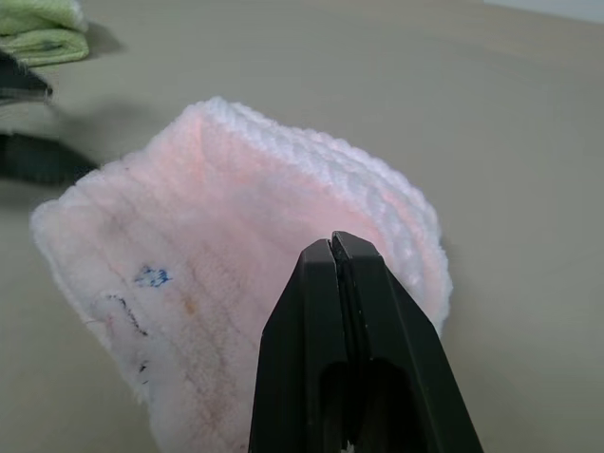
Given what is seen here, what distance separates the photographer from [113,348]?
112 mm

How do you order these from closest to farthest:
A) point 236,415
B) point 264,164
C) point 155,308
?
point 236,415 < point 155,308 < point 264,164

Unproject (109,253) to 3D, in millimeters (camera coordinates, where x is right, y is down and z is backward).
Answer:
(-73, 10, -141)

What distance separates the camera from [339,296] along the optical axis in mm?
69

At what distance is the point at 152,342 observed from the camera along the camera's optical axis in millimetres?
111

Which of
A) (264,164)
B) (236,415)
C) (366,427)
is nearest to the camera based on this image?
(366,427)

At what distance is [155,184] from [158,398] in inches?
3.97

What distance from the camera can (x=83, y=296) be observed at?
12.7 cm

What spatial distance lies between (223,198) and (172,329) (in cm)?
6.2

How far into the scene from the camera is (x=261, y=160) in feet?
0.52

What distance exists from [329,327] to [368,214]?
76mm

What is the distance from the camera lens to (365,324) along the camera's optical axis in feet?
0.20

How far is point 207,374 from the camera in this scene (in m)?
0.10

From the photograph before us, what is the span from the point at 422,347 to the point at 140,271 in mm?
107

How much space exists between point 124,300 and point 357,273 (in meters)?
0.09

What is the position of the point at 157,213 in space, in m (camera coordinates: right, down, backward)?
(-0.061, -0.006, -0.157)

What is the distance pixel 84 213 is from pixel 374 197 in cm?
11.9

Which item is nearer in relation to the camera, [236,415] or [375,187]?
[236,415]

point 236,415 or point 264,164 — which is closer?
point 236,415

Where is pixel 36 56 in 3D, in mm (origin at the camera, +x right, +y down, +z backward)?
(-251, -161, -346)

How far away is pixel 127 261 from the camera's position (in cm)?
13.8

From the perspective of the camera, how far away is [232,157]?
16.5 centimetres
